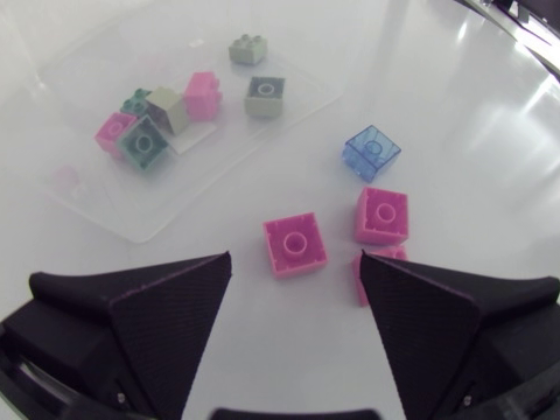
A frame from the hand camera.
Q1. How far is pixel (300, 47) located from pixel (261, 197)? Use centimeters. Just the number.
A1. 20.7

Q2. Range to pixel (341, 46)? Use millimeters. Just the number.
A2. 277

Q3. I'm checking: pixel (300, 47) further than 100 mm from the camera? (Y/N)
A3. Y

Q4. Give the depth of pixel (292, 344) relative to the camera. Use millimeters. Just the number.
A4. 144

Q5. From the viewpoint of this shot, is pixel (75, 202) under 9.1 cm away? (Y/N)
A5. N

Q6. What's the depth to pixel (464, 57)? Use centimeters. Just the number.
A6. 29.9

